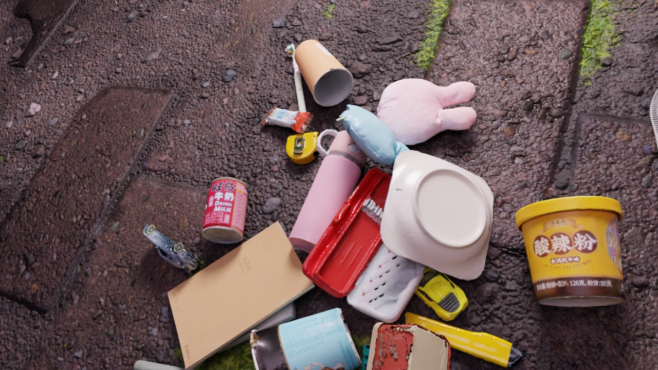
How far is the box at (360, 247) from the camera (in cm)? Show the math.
Edge pixels: (389, 175), (316, 285)
True size across the line of sight ≈ 18.7 cm
Size in the image = √((389 - 316)² + (285 - 175)²) = 132 px
Focal length ≈ 470 px
Depth = focal length × true size / size in the image = 470 × 18.7 / 132 = 66.6 cm
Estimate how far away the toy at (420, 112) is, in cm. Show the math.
Edge pixels: (376, 113), (477, 113)
True size across the line of sight ≈ 16.3 cm
Size in the image = 477 - 376 = 101 px
Depth = focal length × true size / size in the image = 470 × 16.3 / 101 = 75.9 cm
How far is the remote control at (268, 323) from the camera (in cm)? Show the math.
Edge pixels: (218, 352), (294, 304)
True size across the line of sight ≈ 13.3 cm
Size in the image = √((294 - 218)² + (352 - 304)²) = 90 px
Depth = focal length × true size / size in the image = 470 × 13.3 / 90 = 69.5 cm
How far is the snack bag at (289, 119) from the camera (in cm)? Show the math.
Edge pixels: (263, 117), (309, 123)
True size across the line of sight ≈ 8.3 cm
Size in the image = √((309 - 263)² + (123 - 117)²) = 46 px
Depth = focal length × true size / size in the image = 470 × 8.3 / 46 = 84.8 cm
